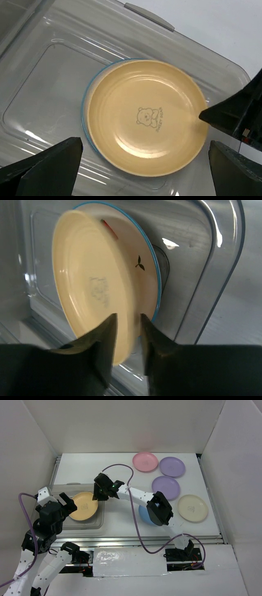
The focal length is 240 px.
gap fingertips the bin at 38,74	32.7cm
